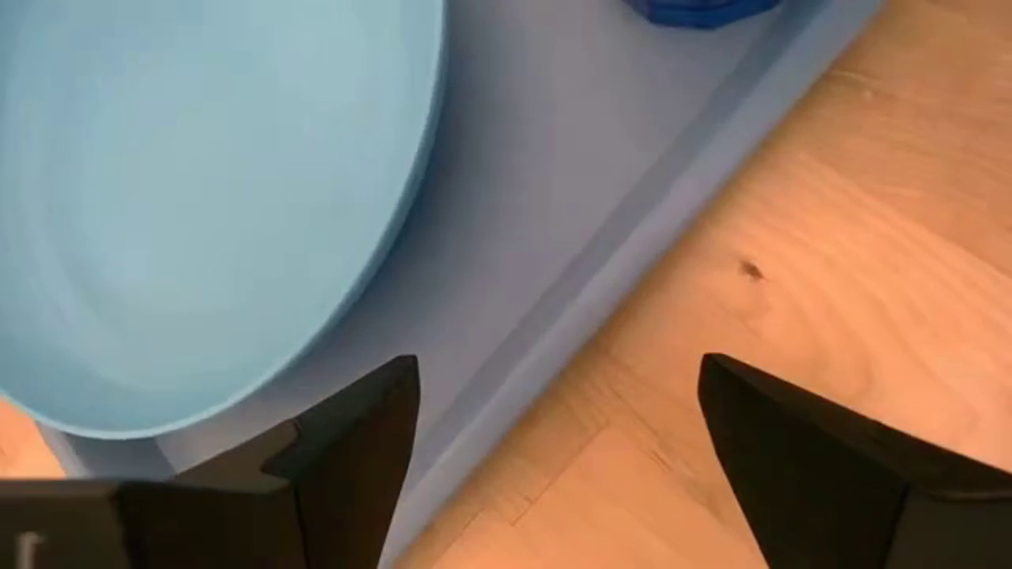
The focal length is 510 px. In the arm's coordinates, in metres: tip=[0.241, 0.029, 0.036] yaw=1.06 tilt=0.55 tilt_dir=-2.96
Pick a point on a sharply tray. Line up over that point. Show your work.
Sharply tray: pixel (609, 113)
Where the gripper would land: (602, 356)
Error right in the image: about 0.003 m
Error up in the image: about 0.075 m
Image right, in the arm's axes = (cos(yaw), sin(yaw)) = (cos(1.06), sin(1.06)) = (0.489, 0.872)
Image up, in the arm's axes = (-sin(yaw), cos(yaw)) = (-0.872, 0.489)
Move = error right * image right + error up * image up = 0.003 * (0.489, 0.872) + 0.075 * (-0.872, 0.489) = (-0.064, 0.039) m
Goal = tip + move = (0.241, 0.029) + (-0.064, 0.039) = (0.177, 0.068) m
Length of the move = sqrt((-0.064)^2 + 0.039^2) = 0.075 m
Lined up before moving (within 0.02 m)? 0.075 >= 0.02, so no
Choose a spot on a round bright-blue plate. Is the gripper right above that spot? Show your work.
Round bright-blue plate: pixel (215, 120)
Where the gripper would land: (602, 356)
Error right in the image: about -0.151 m
Error up in the image: about 0.089 m
Image right, in the arm's axes = (cos(yaw), sin(yaw)) = (cos(1.06), sin(1.06)) = (0.489, 0.872)
Image up, in the arm's axes = (-sin(yaw), cos(yaw)) = (-0.872, 0.489)
Move = error right * image right + error up * image up = -0.151 * (0.489, 0.872) + 0.089 * (-0.872, 0.489) = (-0.151, -0.088) m
Goal = tip + move = (0.241, 0.029) + (-0.151, -0.088) = (0.090, -0.059) m
Length of the move = sqrt((-0.151)^2 + (-0.088)^2) = 0.175 m
Lined up (within 0.02 m)? 0.175 >= 0.02, so no
